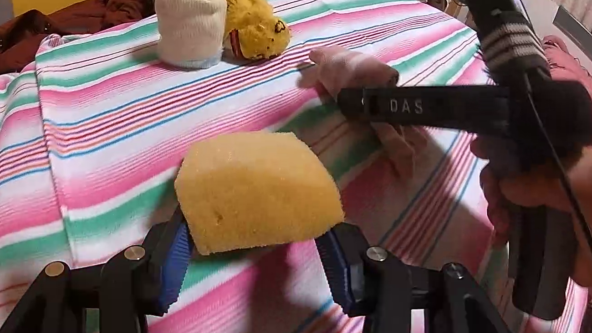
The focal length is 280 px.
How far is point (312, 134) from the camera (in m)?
0.190
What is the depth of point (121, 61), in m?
0.225
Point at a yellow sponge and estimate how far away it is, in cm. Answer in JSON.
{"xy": [247, 190], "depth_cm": 9.9}
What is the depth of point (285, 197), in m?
0.096
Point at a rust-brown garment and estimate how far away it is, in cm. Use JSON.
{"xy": [79, 15], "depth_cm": 51.8}
